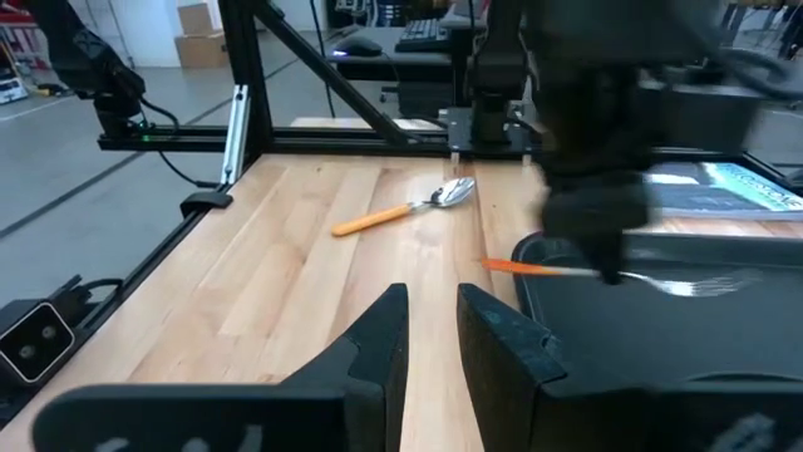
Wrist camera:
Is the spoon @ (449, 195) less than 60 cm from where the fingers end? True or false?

True

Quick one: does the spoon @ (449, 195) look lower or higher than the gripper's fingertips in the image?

Higher

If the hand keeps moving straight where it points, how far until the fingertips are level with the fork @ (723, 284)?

23.8 cm

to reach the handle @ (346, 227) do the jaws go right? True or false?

False

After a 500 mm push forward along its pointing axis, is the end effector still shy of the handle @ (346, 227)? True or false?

False

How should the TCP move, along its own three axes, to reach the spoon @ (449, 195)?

5.2 cm right, 8.6 cm down, 40.0 cm forward

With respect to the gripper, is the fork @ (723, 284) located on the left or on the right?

Right

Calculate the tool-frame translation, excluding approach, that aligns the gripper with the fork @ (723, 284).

29.1 cm right, 12.6 cm down

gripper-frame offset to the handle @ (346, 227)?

6.9 cm left, 10.3 cm down, 32.6 cm forward

